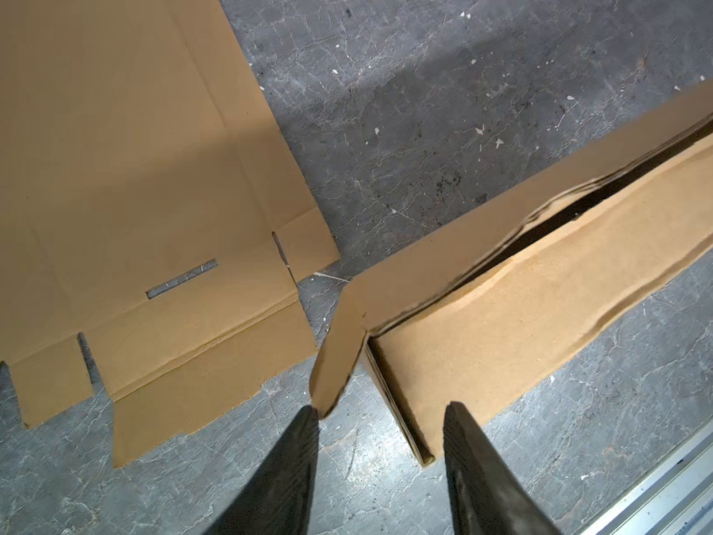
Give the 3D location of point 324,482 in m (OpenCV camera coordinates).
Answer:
(-0.026, 0.168, 0.263)

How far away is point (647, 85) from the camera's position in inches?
13.05

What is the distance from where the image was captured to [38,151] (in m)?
0.264

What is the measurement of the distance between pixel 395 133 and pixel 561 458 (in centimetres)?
34.1

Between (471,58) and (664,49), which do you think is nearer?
(471,58)

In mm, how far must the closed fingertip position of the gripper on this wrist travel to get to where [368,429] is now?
193

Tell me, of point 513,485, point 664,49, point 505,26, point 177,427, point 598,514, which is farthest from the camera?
point 664,49

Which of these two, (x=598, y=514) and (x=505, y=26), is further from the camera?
(x=505, y=26)

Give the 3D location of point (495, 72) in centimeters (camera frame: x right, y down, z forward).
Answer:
(15.5, -20.2, 31.2)

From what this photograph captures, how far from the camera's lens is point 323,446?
265 millimetres

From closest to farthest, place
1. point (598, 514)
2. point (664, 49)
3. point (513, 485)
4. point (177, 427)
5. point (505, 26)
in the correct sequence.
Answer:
point (513, 485)
point (177, 427)
point (598, 514)
point (505, 26)
point (664, 49)

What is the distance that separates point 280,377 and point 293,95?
9.60 inches

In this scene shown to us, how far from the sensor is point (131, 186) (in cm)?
26.8

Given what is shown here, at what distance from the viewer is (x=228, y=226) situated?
0.895 ft

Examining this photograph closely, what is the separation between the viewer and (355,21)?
11.84 inches

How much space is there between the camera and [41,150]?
264 mm

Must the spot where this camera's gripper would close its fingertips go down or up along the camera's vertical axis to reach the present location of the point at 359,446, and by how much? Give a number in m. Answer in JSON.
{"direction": "down", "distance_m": 0.098}

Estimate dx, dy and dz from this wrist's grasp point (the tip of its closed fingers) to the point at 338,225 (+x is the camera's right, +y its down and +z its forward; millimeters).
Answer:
(-23, -84, 187)

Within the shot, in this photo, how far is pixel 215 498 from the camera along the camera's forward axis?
0.839 feet

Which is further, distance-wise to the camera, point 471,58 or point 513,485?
point 471,58

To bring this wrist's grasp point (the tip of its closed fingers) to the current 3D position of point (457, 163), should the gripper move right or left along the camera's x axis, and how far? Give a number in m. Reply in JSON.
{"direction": "right", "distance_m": 0.098}

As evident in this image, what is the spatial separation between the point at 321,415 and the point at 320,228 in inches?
6.96

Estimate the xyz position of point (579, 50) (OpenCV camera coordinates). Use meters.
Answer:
(0.268, -0.243, 0.326)

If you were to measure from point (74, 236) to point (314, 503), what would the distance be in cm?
28.2

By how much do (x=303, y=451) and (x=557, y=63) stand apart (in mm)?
436

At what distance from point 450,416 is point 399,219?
0.217m

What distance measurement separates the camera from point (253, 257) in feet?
0.890
